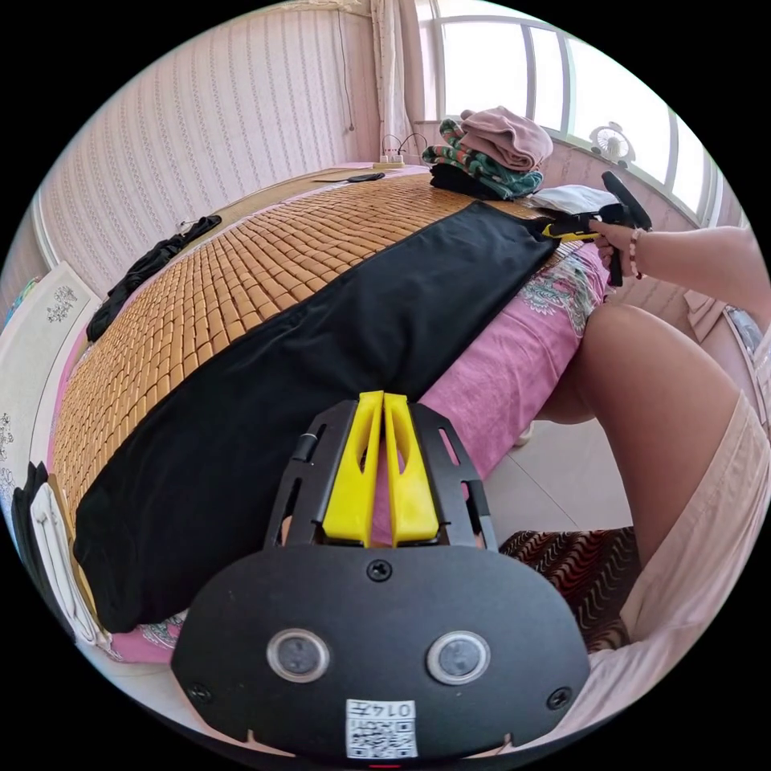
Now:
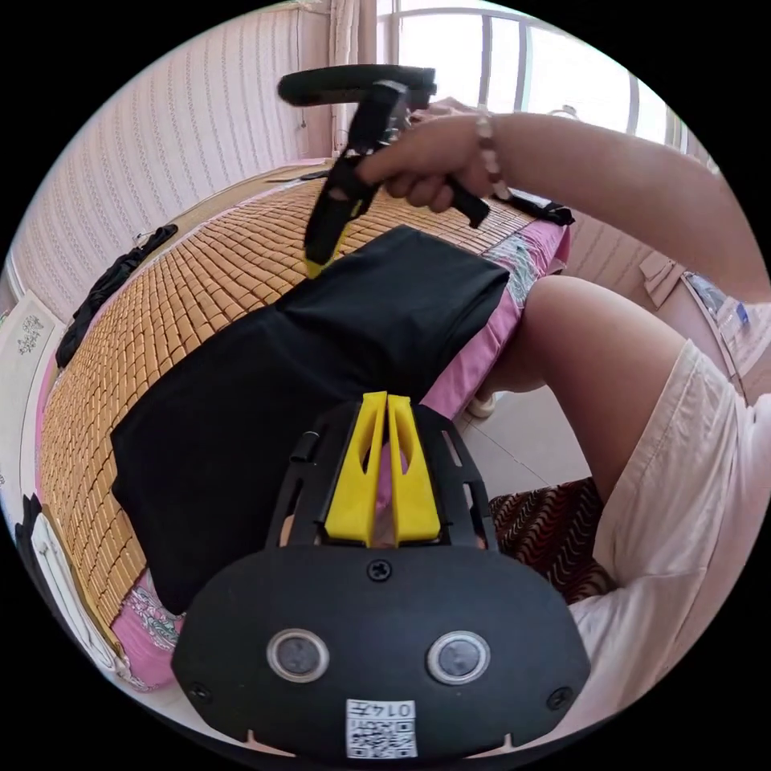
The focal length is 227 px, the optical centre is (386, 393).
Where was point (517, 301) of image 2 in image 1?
[576, 329]
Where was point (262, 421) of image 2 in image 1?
[287, 444]
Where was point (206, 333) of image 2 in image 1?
[236, 332]
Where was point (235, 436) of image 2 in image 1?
[255, 456]
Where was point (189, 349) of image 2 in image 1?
[216, 347]
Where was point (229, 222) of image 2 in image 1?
[273, 217]
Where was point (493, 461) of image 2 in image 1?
[522, 492]
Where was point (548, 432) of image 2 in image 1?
[581, 466]
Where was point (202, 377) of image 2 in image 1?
[226, 382]
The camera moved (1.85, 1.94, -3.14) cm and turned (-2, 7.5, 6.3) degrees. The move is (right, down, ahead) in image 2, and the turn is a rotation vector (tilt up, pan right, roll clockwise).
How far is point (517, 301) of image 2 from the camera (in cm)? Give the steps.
In image 1: (576, 329)
Lens distortion: too large to triangulate
Depth by eye ≈ 32.8 cm
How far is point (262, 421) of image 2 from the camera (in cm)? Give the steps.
In image 1: (287, 444)
Lens distortion: too large to triangulate
Depth by eye ≈ 19.2 cm
